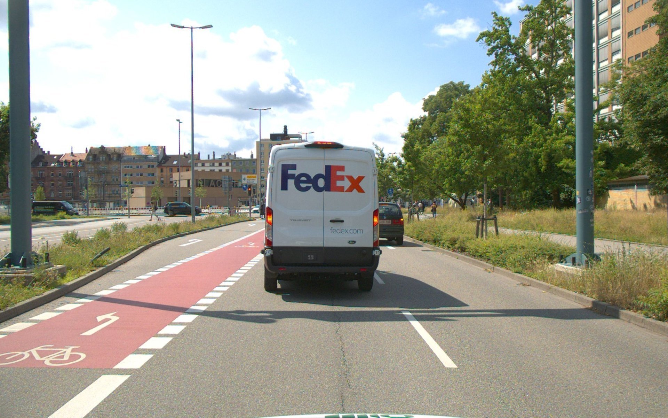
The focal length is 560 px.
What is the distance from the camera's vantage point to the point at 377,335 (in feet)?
22.3

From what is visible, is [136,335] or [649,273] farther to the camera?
[649,273]

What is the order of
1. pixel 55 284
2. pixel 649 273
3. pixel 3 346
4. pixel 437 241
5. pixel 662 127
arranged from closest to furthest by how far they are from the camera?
1. pixel 3 346
2. pixel 649 273
3. pixel 55 284
4. pixel 437 241
5. pixel 662 127

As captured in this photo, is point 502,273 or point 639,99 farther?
point 639,99

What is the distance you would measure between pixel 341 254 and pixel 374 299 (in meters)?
0.92

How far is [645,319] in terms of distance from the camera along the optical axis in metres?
7.50

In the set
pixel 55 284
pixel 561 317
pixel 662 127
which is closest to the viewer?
pixel 561 317

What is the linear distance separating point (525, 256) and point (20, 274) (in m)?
10.3

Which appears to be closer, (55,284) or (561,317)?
(561,317)

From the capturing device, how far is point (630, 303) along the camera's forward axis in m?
8.15

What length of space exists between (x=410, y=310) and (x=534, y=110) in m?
35.2

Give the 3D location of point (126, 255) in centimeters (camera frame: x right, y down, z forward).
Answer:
(-579, 130, 1527)

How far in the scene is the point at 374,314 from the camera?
8.06 meters

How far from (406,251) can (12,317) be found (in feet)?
46.0

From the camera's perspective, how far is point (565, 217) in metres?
27.2

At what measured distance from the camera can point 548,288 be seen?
10.6 metres

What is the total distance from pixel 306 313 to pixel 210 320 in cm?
142

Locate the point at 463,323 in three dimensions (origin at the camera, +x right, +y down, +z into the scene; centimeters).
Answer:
(166, 150, 754)

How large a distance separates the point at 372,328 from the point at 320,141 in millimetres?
3339

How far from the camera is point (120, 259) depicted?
14.5 meters

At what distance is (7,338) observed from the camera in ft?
21.0

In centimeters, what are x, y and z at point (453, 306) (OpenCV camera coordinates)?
(177, 149, 870)

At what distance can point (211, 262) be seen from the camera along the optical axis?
15052mm
